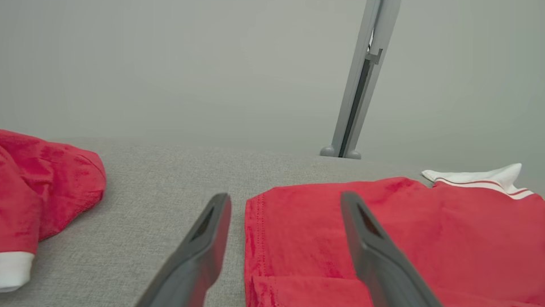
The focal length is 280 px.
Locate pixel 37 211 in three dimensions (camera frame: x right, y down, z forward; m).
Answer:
(-0.176, 0.043, 0.210)

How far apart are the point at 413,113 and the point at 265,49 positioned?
0.406 meters

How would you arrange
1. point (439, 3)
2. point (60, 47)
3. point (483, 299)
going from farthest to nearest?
point (60, 47)
point (439, 3)
point (483, 299)

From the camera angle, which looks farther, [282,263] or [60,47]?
[60,47]

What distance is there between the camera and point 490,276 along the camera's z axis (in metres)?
0.211

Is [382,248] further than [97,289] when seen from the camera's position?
No

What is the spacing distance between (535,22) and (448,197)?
60.3 centimetres

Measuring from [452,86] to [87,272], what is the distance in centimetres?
79.4

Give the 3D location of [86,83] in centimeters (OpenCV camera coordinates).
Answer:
(-43.9, -16.5, 69.6)

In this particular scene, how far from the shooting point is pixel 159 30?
0.646 meters

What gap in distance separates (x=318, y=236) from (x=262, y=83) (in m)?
0.524

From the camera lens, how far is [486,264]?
0.223 metres

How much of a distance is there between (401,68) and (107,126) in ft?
2.458

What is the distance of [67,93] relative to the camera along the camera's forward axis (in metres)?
0.707

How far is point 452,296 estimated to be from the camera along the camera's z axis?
0.187 m

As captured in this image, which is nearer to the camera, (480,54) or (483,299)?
(483,299)

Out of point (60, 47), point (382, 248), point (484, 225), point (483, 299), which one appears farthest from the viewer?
point (60, 47)

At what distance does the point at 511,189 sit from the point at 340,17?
18.81 inches

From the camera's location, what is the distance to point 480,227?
26.3 centimetres

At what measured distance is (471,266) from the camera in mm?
220

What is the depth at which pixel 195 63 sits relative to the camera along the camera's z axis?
26.59 inches

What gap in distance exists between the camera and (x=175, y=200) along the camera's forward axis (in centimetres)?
28.9

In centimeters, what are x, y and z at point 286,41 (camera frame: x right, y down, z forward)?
(3.4, -25.2, 65.4)
